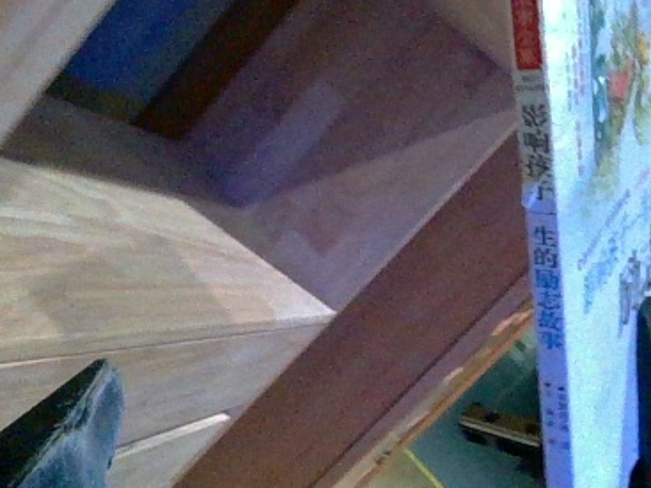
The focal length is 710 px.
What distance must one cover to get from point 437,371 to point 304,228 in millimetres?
237

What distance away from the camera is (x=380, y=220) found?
782mm

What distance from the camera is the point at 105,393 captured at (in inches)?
3.83

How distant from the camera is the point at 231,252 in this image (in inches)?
26.76

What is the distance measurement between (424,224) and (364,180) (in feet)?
0.309

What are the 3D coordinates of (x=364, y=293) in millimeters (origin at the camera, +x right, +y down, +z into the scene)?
(49, 62, 880)

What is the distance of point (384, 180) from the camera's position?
2.575ft

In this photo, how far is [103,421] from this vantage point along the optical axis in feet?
0.317

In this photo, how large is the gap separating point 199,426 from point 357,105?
1.264 feet

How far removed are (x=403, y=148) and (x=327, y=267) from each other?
0.156 metres

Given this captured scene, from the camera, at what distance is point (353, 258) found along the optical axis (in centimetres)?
78.7

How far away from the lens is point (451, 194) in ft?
2.609

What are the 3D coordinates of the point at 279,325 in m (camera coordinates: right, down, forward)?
(-0.043, 0.077, 0.671)

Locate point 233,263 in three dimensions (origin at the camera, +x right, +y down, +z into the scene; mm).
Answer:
(-87, 18, 671)

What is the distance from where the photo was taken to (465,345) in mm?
836

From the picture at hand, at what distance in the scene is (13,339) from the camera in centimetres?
38.0

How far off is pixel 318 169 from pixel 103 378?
716 millimetres
